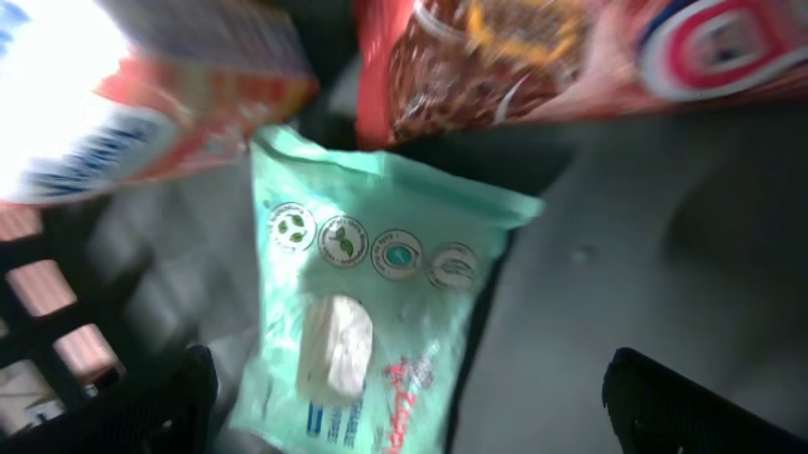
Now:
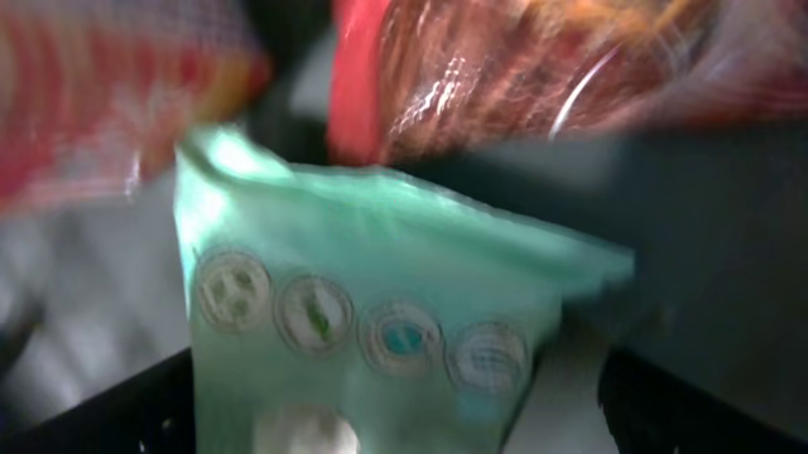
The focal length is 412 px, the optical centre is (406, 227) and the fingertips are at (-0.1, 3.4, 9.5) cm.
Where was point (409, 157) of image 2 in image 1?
[408, 139]
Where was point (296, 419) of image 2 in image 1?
[331, 306]
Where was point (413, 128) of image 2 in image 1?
[410, 121]
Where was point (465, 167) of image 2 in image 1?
[443, 146]
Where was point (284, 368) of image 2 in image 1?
[324, 274]
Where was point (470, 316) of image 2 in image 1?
[441, 240]
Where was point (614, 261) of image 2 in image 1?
[531, 207]
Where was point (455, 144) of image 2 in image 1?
[436, 131]
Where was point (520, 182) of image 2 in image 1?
[478, 156]
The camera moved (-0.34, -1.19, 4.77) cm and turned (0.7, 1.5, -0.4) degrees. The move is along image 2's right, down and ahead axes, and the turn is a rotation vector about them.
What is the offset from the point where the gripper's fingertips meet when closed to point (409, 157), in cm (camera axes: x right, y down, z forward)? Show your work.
In image 1: (408, 139)
Lens distortion: small
Corrected for the turn = (408, 139) rotated by (-0.7, -1.5, 0.4) degrees = (398, 144)
Shift in y = 144 − 157 = -13 px
Pixels from centre = 144 − 227 = -83 px
Depth = (focal length × move down − pixels from centre × move ahead) / shift = (412 × (-1.19) − (-83) × 4.77) / (-13) = (-490.28 − (-395.91)) / (-13) = -94.37 / (-13) = 7.3 cm
Right of the camera = (x − centre x) × depth / focal length = (409 − 406) × 7.3 / 412 = 0.1 cm
Down from the camera = (y − centre y) × depth / focal length = (157 − 227) × 7.3 / 412 = -1.2 cm
Offset = (right, down, depth) − fingertips = (0.1, -1.2, 7.3) − (-0.1, 3.4, 9.5) = (0.2, -4.6, -2.2) cm
Between the fingers? no
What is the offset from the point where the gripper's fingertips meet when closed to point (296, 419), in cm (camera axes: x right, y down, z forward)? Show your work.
In image 1: (331, 306)
Lens distortion: small
Corrected for the turn = (331, 306) rotated by (-0.7, -1.5, 0.4) degrees = (319, 311)
Shift in y = 311 − 419 = -108 px
Pixels from centre = 311 − 227 = 84 px
Depth = (focal length × move down − pixels from centre × move ahead) / shift = (412 × (-1.19) − 84 × 4.77) / (-108) = (-490.28 − 400.68) / (-108) = -890.96 / (-108) = 8.2 cm
Right of the camera = (x − centre x) × depth / focal length = (296 − 406) × 8.2 / 412 = -2.2 cm
Down from the camera = (y − centre y) × depth / focal length = (419 − 227) × 8.2 / 412 = 3.8 cm
Offset = (right, down, depth) − fingertips = (-2.2, 3.8, 8.2) − (-0.1, 3.4, 9.5) = (-2.1, 0.4, -1.3) cm
Between the fingers? maybe
